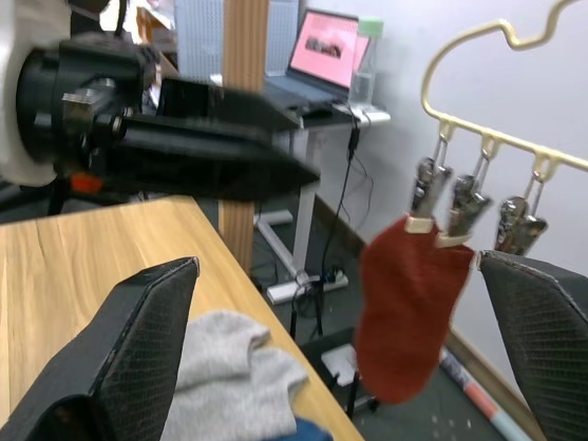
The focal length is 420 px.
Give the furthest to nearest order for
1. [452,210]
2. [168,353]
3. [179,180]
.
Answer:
[452,210] > [179,180] > [168,353]

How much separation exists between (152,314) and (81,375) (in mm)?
18

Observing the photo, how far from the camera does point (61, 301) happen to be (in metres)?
0.444

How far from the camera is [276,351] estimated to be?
39.1cm

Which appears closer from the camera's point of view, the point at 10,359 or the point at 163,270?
the point at 163,270

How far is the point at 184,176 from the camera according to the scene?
0.144 m

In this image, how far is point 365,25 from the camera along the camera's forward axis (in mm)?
1229

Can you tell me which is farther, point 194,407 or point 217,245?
point 217,245

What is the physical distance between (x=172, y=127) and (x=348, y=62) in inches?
51.33

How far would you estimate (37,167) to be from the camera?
16.3 cm

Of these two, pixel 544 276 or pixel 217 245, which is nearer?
pixel 544 276

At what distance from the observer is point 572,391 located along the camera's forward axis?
7.0 cm

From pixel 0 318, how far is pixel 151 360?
1.443 feet

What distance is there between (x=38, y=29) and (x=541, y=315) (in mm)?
179

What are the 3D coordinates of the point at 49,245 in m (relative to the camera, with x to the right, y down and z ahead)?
(-0.310, 0.031, 0.525)

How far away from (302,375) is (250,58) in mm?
353

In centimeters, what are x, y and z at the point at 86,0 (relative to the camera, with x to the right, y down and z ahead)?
(-8.2, -8.7, 16.3)

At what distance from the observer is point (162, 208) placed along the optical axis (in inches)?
24.57

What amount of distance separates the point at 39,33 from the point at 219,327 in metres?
0.320

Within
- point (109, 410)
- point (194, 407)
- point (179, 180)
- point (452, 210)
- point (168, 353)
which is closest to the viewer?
point (109, 410)

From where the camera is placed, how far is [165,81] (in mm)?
187

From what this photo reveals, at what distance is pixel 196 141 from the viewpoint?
140 mm

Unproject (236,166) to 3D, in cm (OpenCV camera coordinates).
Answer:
(-1.9, -1.9, 14.2)
